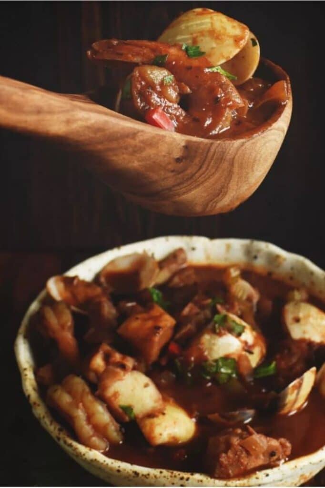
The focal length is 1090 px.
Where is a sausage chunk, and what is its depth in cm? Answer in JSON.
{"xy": [243, 452], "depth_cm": 46.2}
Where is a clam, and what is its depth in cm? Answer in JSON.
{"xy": [208, 34], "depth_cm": 43.1}
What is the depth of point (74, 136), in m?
0.391
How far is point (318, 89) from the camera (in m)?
0.620
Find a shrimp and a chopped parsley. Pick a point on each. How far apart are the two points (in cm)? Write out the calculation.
Shrimp: pixel (185, 73), depth: about 42.0 cm
Chopped parsley: pixel (219, 369), depth: about 50.5 cm
Offset across the image: about 12.6 cm
Depth offset = 50.5 - 42.0 = 8.5 cm
Straight-line distance = sqrt(offset across the image^2 + depth offset^2) = sqrt(12.6^2 + 8.5^2) = 15.2 cm
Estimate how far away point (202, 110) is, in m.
0.419
